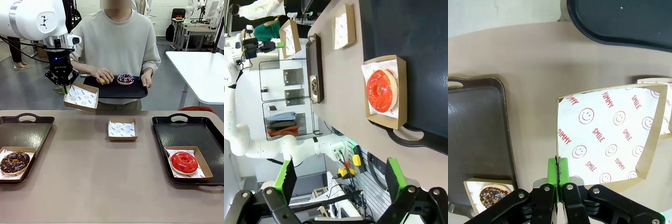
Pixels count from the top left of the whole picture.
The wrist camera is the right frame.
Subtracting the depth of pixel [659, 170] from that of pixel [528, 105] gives -67 millimeters.
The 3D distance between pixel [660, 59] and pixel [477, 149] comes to 485 millimeters.
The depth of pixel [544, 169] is 390 millimeters.
